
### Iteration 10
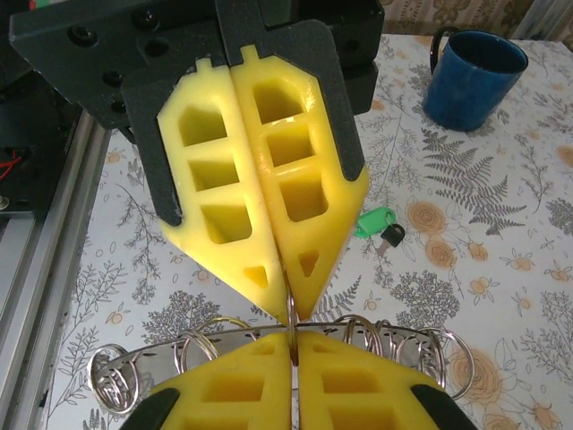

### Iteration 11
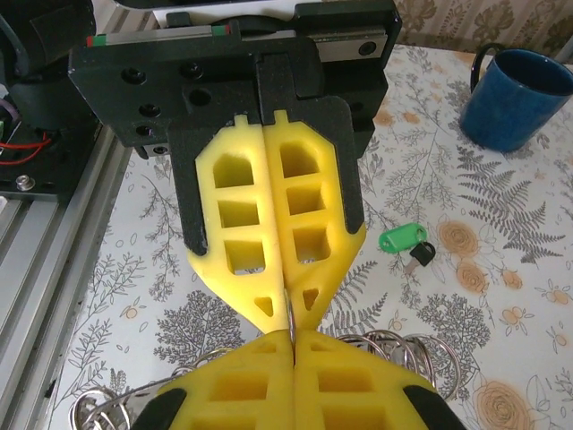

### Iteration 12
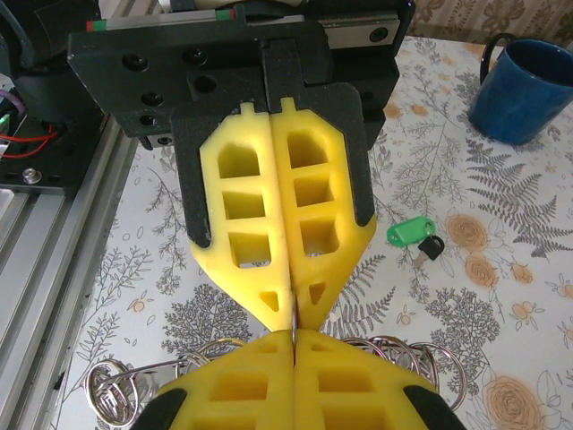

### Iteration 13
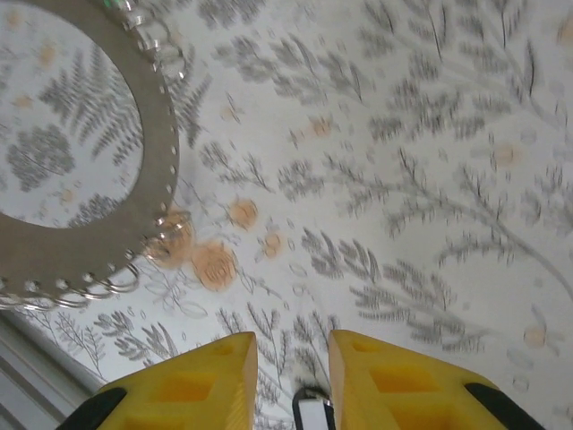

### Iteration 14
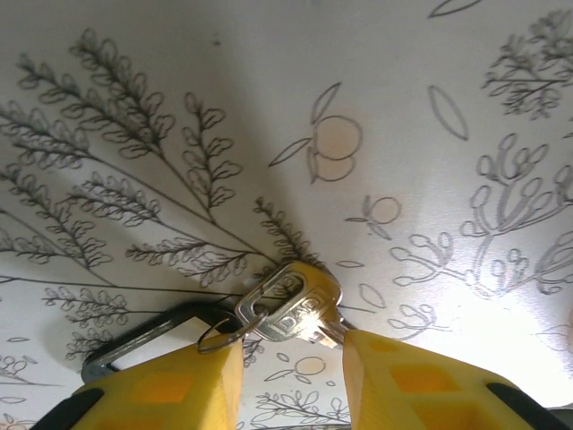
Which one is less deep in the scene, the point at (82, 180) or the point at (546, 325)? The point at (82, 180) is in front.
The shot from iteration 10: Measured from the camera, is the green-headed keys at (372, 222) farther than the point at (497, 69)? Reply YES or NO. NO.
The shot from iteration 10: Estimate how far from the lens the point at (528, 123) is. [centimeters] Approximately 46.1 centimetres.
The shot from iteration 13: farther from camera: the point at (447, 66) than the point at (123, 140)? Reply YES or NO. NO.
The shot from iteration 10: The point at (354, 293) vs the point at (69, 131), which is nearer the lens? the point at (354, 293)
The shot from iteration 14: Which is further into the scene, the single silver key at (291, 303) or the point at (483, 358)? The point at (483, 358) is farther.
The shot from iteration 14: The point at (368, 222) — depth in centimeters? About 7.7 centimetres.
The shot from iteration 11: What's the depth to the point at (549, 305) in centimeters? Close to 30.4 centimetres.
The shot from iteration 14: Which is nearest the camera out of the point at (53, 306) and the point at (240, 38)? The point at (240, 38) is nearer.
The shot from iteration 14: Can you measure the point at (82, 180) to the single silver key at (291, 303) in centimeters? 5.2 centimetres or so.
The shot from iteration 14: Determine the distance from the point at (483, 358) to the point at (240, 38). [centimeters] Around 11.3 centimetres.
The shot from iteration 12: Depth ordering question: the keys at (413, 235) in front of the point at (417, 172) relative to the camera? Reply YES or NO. YES.
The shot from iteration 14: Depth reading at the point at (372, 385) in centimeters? Its depth is about 6.5 centimetres.
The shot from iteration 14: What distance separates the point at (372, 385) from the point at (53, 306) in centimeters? It's about 7.5 centimetres.
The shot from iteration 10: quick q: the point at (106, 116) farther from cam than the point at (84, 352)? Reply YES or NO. NO.
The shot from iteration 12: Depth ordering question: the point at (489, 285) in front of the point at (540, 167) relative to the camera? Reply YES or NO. YES.
